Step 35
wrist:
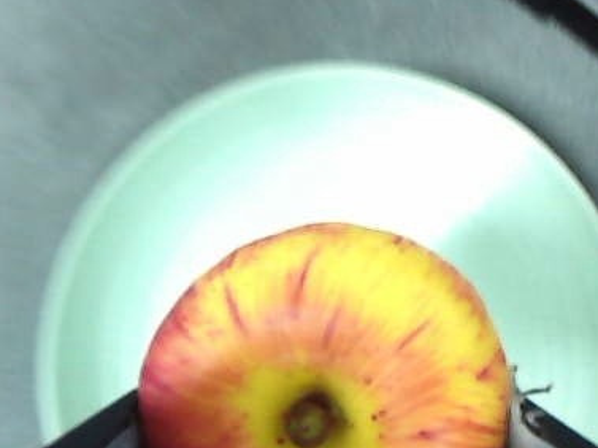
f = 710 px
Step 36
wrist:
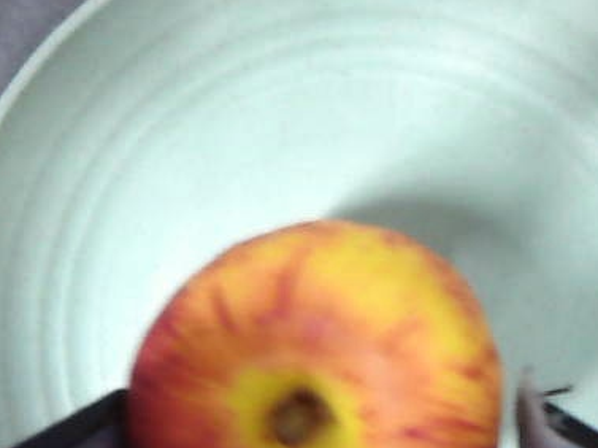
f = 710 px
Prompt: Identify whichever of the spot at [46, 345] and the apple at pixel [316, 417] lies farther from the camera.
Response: spot at [46, 345]

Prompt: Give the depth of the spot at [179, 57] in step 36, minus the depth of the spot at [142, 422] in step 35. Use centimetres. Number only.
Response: 6.2

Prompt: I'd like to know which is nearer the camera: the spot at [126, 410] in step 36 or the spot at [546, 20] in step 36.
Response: spot at [126, 410] in step 36

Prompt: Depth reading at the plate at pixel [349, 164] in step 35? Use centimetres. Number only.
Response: 26.9

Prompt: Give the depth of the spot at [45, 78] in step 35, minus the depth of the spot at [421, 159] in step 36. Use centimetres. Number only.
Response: 12.8

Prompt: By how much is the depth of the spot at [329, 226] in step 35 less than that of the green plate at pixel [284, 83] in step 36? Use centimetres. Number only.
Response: 5.3

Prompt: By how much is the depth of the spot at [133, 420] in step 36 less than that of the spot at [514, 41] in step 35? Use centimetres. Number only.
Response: 15.4

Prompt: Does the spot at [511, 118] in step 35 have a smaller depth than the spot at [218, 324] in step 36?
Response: no

